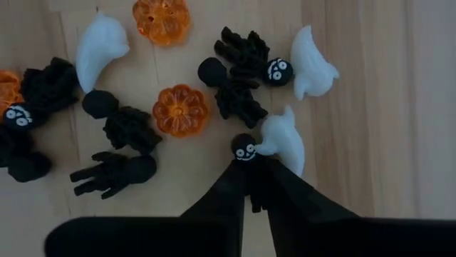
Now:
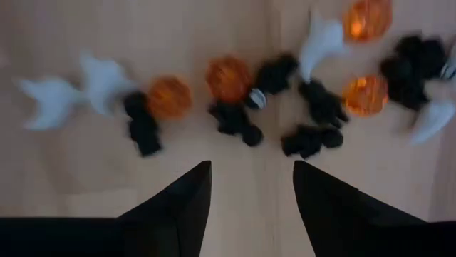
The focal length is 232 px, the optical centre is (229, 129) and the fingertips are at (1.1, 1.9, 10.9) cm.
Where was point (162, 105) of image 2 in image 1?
out of view
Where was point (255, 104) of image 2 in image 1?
[14, 123]
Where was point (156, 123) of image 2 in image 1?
out of view
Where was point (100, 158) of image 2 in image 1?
out of view
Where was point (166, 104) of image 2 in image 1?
out of view
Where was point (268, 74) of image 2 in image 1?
[27, 82]
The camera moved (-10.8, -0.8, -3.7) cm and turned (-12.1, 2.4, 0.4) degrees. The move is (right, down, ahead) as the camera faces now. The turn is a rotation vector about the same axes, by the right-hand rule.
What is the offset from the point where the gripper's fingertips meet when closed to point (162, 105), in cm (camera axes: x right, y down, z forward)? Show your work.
Match in image 1: out of view, so can't triangulate
Estimated depth ~ 11.9 cm
Right of the camera = (x - centre x) * depth / focal length = (162 - 229) * 11.9 / 232 = -3.4 cm
Down from the camera = (y - centre y) * depth / focal length = (105 - 129) * 11.9 / 232 = -1.2 cm
From the fingertips = (right, down, depth) - fingertips = (-3.4, -1.2, 11.9) - (1.1, 1.9, 10.9) = (-4.5, -3.1, 1.0) cm
Is that point where the fingertips would close? no
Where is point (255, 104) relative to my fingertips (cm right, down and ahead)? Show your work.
Match in image 1: (14, 123)
Lens distortion: small
Corrected for the turn = (14, 123) rotated by (12.1, -2.4, -0.4) degrees = (-12, 73)
Disparity in x = -12 - 255 = -267 px
Pixels from centre = -12 - 229 = -241 px
Depth = (focal length * move right - pixels from centre * move ahead) / disparity = (232 * (-10.8) - (-241) * (-3.7)) / (-267) = (-2505.6 - 891.7) / (-267) = -3397.3 / (-267) = 12.7 cm
Right of the camera = (x - centre x) * depth / focal length = (255 - 229) * 12.7 / 232 = 1.4 cm
Down from the camera = (y - centre y) * depth / focal length = (104 - 129) * 12.7 / 232 = -1.4 cm
From the fingertips = (right, down, depth) - fingertips = (1.4, -1.4, 12.7) - (1.1, 1.9, 10.9) = (0.3, -3.3, 1.8) cm
Is that point where the fingertips would close? no
